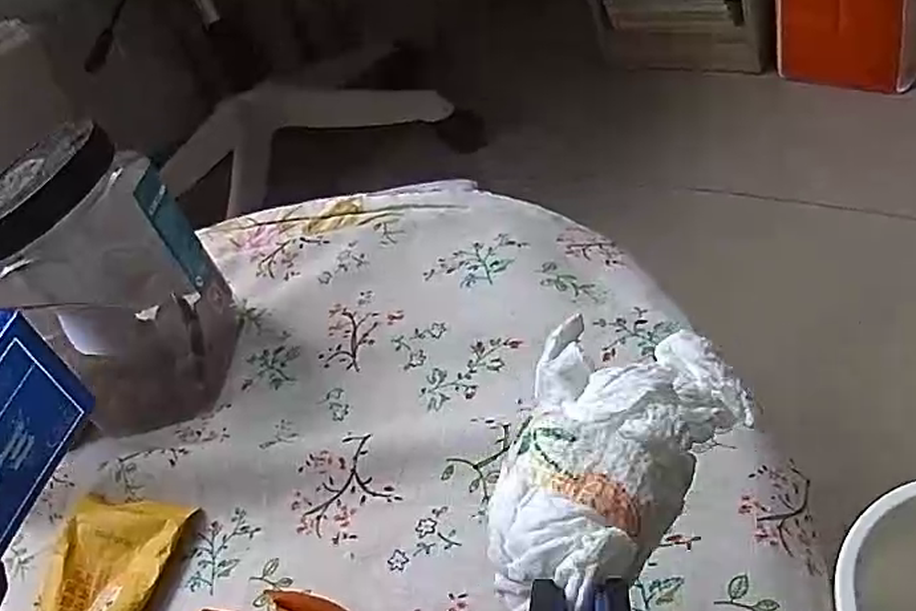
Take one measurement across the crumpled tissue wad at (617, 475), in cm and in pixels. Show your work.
Real size ≈ 3.0 cm
Endpoints: (532, 414), (676, 518)
Size in the image = sqrt((676 - 532)^2 + (518 - 414)^2) = 178 px
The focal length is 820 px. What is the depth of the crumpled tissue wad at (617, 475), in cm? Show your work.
Depth = focal length * real size / size in the image = 820 * 3.0 / 178 = 13.8 cm
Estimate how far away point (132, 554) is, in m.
0.35
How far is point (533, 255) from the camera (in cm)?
43.5
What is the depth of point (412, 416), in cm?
37.4
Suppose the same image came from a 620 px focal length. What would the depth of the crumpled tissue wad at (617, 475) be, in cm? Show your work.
Depth = focal length * real size / size in the image = 620 * 3.0 / 178 = 10.4 cm
